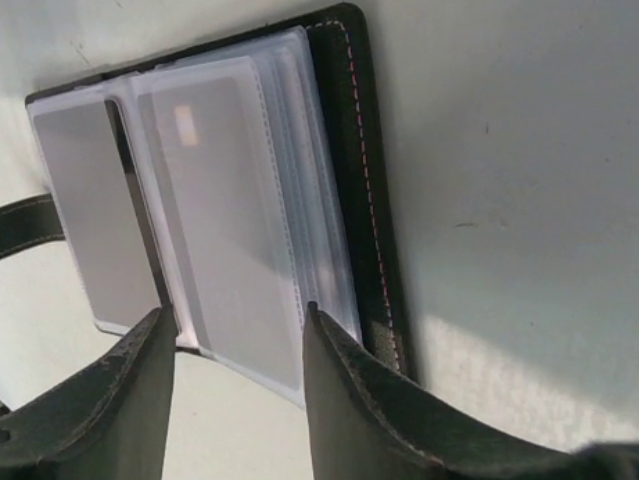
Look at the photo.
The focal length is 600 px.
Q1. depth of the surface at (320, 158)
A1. Roughly 0.146 m

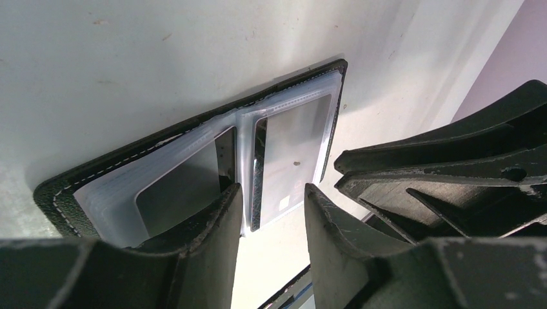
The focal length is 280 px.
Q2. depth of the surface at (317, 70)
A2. Roughly 0.153 m

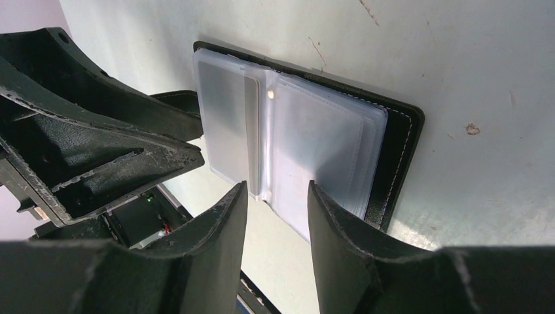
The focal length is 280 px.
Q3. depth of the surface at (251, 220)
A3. Roughly 0.247 m

